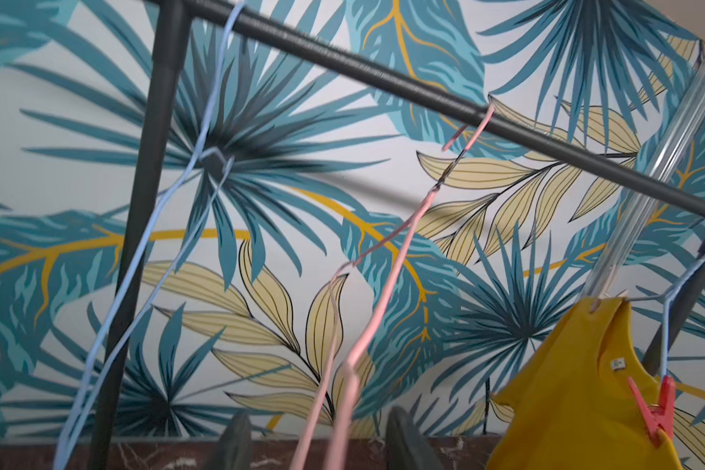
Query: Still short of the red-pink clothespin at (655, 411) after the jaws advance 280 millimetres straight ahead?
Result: No
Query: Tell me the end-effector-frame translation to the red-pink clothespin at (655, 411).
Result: Right by 302 millimetres, then down by 194 millimetres, then forward by 144 millimetres
